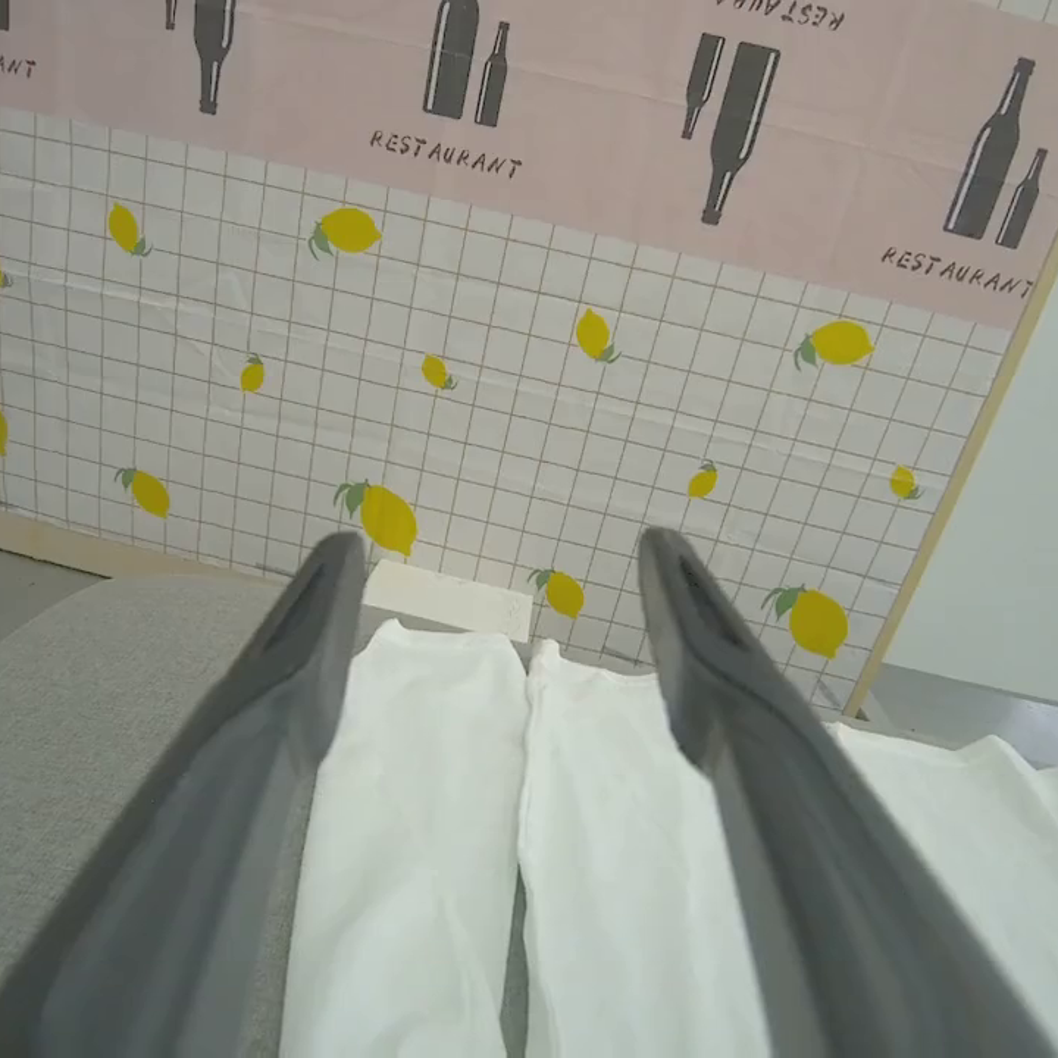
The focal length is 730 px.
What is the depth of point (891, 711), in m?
1.149
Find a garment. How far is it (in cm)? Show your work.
Position in the image: (412, 869)
Opposite edges: (307, 835), (515, 851)
Span in the image = sqrt((515 - 307)**2 + (851 - 835)**2) = 209 px
True span ~ 8.5 cm
Distance from the camera = focal length * true span / span in the image = 730 * 8.5 / 209 = 29.7 cm
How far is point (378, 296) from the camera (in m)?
0.891
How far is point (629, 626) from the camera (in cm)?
99.8
